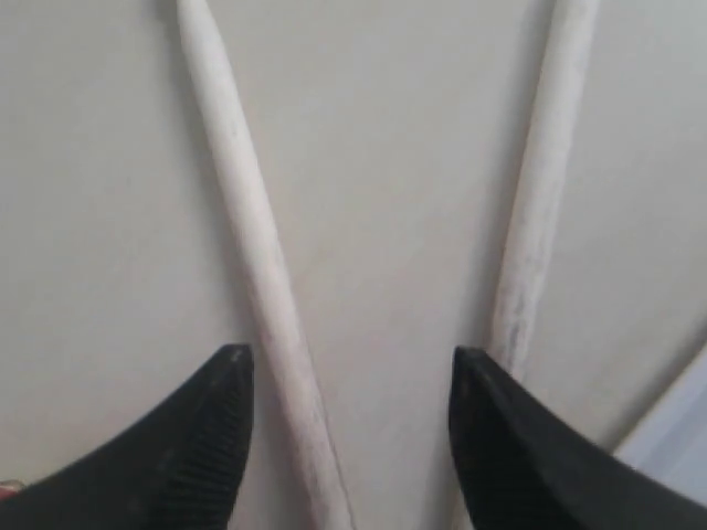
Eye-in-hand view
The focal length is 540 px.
the spot at (220, 92) range from camera: 20.0 cm
estimated depth of the spot at (623, 95): 18.6 cm
the spot at (349, 476) depth estimate: 17.8 cm
the spot at (220, 92) to the spot at (143, 414) straight line: 11.7 cm
the spot at (692, 163) observed depth: 18.1 cm
the spot at (143, 414) range from camera: 18.7 cm
